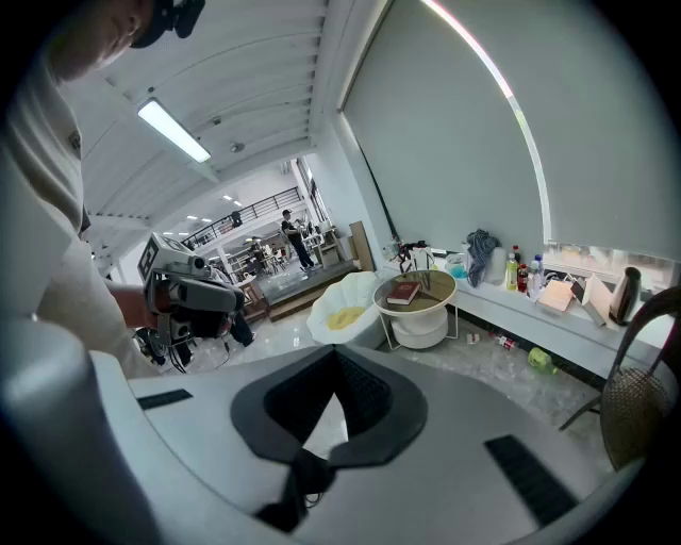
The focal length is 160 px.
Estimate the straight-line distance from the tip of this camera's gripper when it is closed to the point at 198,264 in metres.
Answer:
0.253

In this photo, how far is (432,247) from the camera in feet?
5.041

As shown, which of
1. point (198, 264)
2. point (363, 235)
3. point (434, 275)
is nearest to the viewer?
point (198, 264)

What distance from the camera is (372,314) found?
50.09 inches

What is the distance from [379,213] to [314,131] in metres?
1.884

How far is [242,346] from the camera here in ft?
6.742

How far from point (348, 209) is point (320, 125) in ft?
4.936

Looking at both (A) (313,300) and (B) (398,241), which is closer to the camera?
(B) (398,241)

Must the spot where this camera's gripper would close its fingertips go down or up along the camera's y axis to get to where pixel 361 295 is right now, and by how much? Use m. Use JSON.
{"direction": "down", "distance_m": 0.240}

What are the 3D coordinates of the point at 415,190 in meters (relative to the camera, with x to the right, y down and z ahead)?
(0.764, -0.772, 1.412)

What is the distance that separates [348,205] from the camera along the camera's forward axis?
8.662ft

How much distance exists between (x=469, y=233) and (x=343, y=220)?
99.16 inches

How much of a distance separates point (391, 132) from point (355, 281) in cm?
162.9

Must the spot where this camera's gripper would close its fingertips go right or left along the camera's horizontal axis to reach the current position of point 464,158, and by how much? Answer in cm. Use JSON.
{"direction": "right", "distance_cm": 85.4}

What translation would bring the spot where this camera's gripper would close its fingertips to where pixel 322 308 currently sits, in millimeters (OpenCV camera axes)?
(-165, 394, 1636)

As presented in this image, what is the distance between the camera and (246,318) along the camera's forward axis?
2.760 metres

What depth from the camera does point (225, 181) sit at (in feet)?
8.049

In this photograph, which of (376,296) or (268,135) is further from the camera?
(268,135)

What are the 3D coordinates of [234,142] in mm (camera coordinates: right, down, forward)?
(-1591, -1930, 1826)

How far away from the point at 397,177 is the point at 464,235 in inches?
37.95

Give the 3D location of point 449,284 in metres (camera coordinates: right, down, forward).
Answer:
(0.789, 0.120, 1.005)

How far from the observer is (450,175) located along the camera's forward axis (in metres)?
0.967

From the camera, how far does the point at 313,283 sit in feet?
10.179

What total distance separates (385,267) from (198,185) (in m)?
3.747

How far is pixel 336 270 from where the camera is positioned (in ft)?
10.859

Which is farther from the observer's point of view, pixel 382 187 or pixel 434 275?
pixel 382 187

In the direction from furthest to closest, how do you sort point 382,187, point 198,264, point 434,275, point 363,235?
point 363,235 → point 382,187 → point 434,275 → point 198,264
